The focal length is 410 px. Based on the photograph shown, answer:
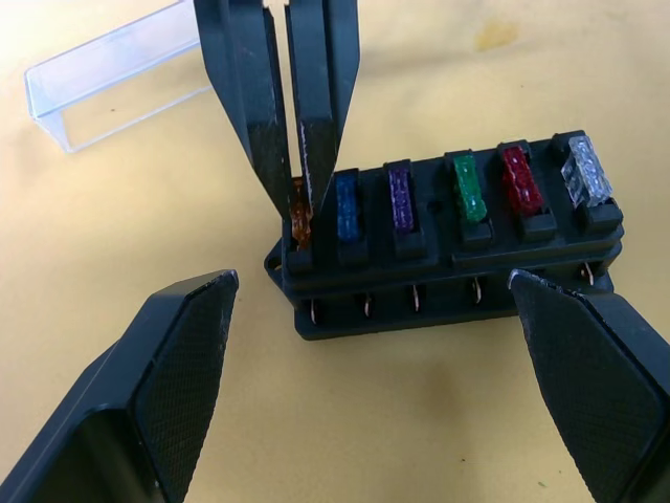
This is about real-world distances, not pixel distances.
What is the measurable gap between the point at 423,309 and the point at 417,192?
34 mm

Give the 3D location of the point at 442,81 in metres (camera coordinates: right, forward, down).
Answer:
(0.044, 0.168, -0.069)

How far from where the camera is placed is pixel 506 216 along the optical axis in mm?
109

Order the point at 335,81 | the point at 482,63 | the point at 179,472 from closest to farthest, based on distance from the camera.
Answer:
the point at 179,472 < the point at 335,81 < the point at 482,63

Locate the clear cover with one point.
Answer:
[110, 74]

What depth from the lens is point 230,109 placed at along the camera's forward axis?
0.343 feet

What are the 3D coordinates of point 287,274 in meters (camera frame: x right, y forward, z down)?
(-0.013, 0.112, 0.007)

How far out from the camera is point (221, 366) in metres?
0.092

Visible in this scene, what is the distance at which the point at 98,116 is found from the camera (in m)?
0.201

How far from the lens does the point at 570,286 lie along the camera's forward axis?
8.1 cm

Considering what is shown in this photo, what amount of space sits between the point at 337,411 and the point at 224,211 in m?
0.085

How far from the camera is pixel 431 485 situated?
10.3cm

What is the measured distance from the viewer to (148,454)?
6.0cm

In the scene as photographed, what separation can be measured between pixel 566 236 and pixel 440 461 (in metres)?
0.066

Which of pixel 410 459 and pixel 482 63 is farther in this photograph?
pixel 482 63

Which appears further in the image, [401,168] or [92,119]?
[92,119]

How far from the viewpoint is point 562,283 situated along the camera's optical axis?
0.085 meters

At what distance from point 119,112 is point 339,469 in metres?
0.187
